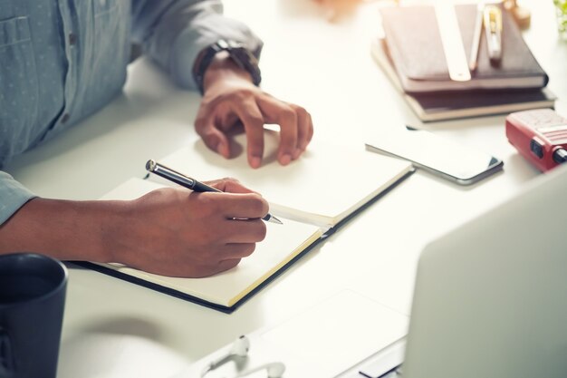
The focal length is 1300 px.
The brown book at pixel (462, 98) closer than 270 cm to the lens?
Yes.

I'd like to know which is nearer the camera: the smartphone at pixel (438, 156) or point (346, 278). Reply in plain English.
In the comparison between the smartphone at pixel (438, 156) and point (346, 278), the closer to the camera is point (346, 278).

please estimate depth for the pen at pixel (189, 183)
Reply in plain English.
From the look of it, the pen at pixel (189, 183) is 103.5 cm from the camera.

